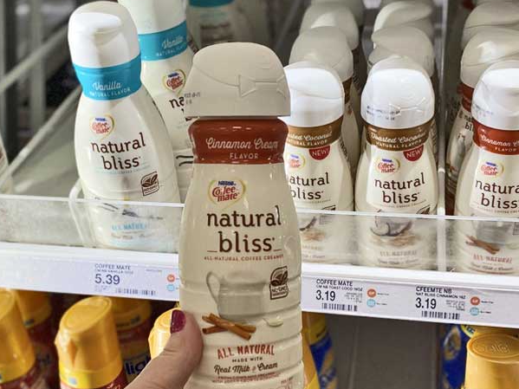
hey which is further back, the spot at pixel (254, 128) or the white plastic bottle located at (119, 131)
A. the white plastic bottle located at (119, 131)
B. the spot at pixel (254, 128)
A.

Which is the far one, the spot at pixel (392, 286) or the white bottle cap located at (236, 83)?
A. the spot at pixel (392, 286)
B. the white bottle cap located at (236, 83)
A.

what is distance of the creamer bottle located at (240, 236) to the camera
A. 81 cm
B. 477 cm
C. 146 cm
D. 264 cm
A.

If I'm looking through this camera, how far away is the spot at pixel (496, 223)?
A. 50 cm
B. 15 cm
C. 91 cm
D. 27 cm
C.

